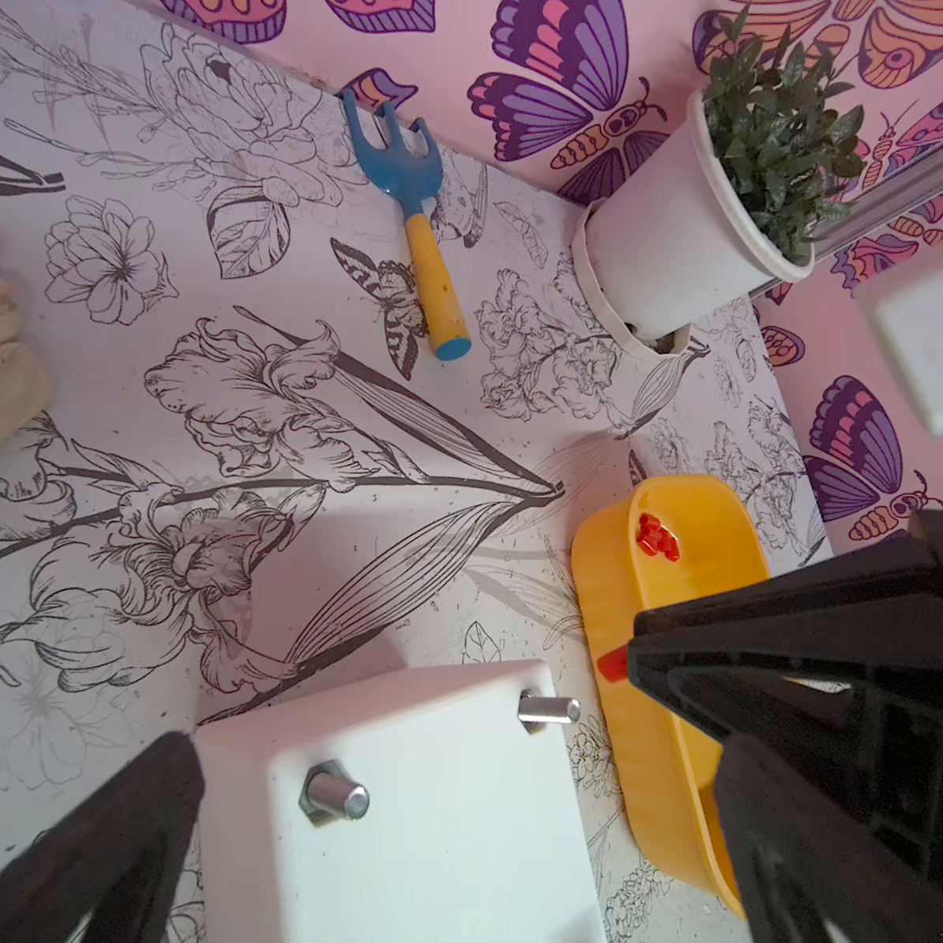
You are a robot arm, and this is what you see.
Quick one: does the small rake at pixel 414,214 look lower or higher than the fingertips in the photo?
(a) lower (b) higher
b
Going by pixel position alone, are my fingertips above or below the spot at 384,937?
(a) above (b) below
a
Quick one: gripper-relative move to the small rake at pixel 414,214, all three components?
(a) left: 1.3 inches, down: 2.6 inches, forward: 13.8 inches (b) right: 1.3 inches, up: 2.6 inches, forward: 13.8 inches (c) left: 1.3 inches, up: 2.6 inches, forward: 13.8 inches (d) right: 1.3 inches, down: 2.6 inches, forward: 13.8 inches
c
